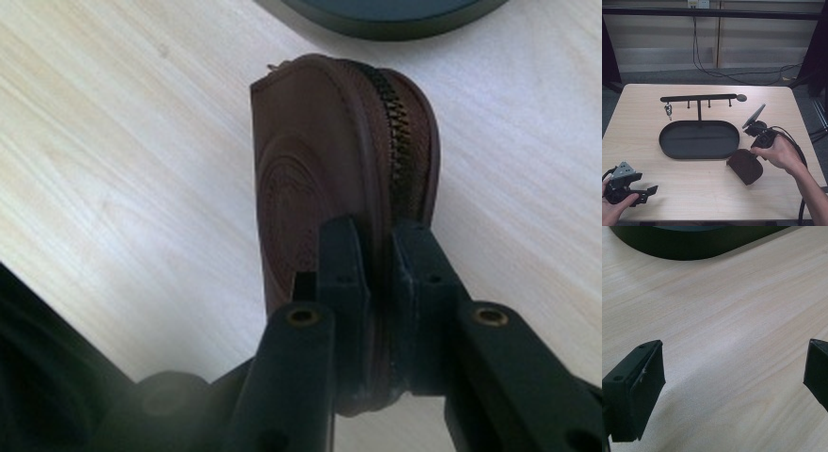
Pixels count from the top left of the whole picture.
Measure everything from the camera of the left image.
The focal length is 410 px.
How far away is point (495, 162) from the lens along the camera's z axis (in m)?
0.17

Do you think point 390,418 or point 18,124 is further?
point 18,124

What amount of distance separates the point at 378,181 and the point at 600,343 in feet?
0.49

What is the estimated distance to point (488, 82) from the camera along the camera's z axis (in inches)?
6.47

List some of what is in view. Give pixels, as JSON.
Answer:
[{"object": "pouch", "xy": [312, 170]}]

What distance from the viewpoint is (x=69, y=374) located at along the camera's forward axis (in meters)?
0.28

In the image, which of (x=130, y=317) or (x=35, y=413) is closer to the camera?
(x=130, y=317)

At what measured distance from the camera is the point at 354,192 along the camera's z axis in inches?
3.90

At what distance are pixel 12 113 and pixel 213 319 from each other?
14.9 cm

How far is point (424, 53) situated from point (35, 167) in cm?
20.3

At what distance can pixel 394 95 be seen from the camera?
0.328 ft

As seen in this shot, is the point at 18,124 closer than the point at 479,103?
No

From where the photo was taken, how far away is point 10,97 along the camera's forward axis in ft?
0.73

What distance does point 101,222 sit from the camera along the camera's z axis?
0.730ft

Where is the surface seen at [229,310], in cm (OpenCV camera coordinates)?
(-3.6, 4.3, 21.3)

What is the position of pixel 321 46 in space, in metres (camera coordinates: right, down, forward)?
(0.009, -0.078, 0.179)

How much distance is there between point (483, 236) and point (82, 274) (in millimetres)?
206

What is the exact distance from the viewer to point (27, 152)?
22.6 cm
